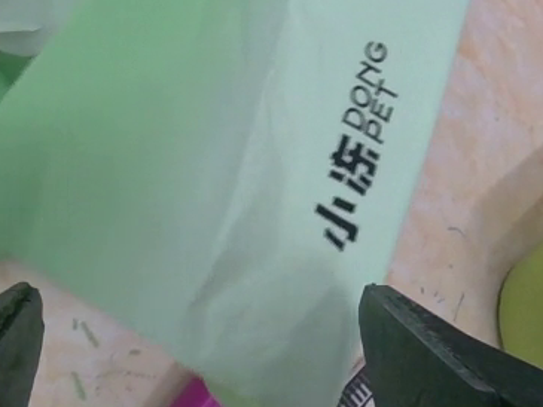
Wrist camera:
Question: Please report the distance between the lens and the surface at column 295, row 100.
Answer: Around 16.6 cm

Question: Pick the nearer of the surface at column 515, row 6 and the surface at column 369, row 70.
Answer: The surface at column 369, row 70

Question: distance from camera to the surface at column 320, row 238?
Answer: Around 16.1 cm

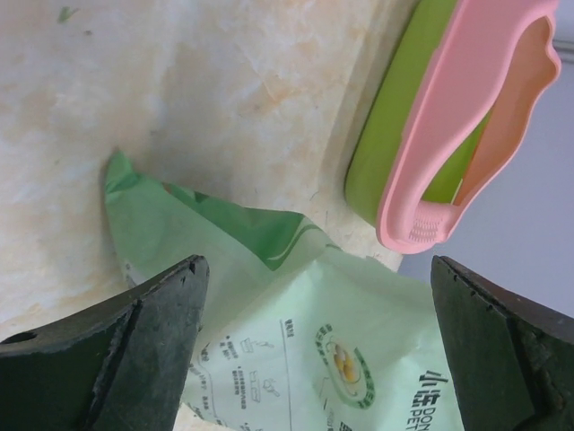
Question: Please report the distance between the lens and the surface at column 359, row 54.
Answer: Around 43.0 cm

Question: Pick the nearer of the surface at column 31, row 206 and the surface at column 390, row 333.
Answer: The surface at column 390, row 333

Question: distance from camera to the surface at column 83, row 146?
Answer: Around 25.2 cm

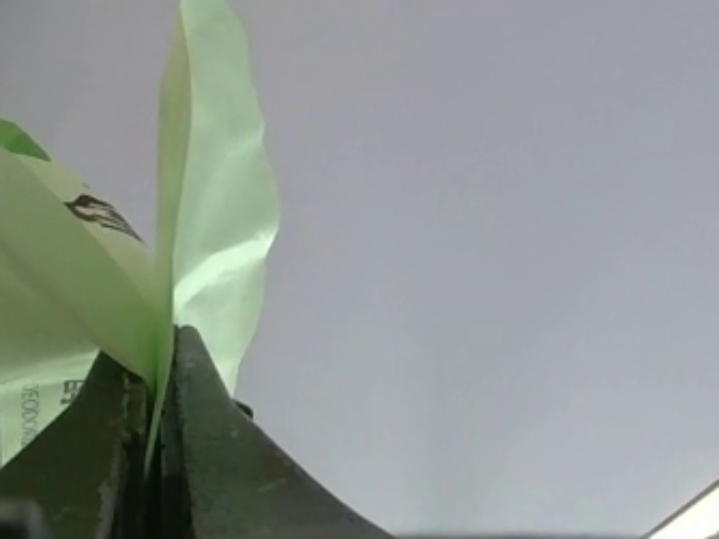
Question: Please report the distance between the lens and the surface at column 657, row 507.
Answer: Around 118.1 cm

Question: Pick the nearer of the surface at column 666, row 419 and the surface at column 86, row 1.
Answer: The surface at column 86, row 1

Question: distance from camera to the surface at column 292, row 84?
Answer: Around 91.8 cm

